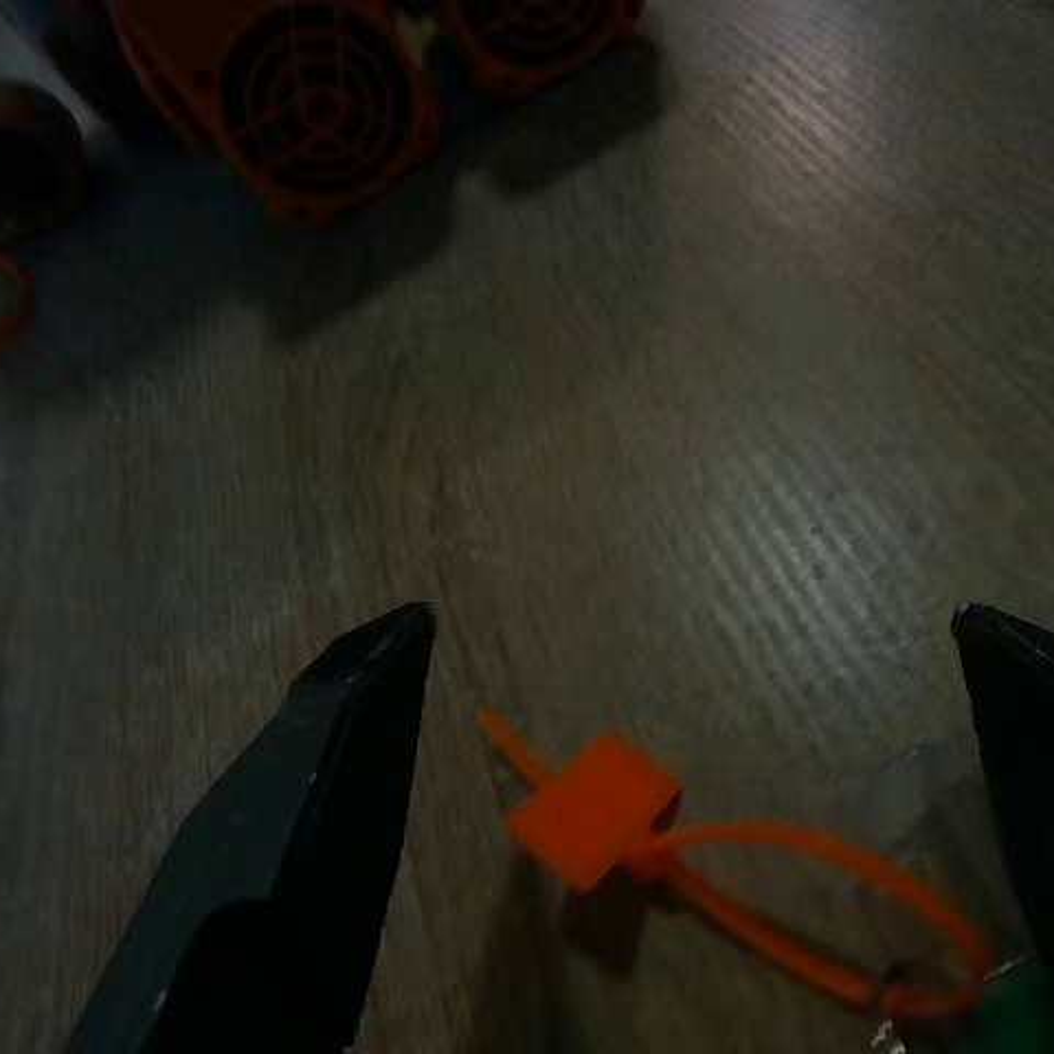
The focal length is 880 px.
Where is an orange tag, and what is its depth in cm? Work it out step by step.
Pixel: (611, 800)
Edge pixels: (543, 861), (653, 760)
Size in pixels = sqrt((653 - 543)**2 + (861 - 760)**2) = 149 px
Actual size ~ 2.1 cm
Depth = focal length * actual size / size in pixels = 880 * 2.1 / 149 = 12.4 cm
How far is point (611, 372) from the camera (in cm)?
17.9
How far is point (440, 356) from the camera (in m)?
0.204
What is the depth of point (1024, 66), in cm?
18.5
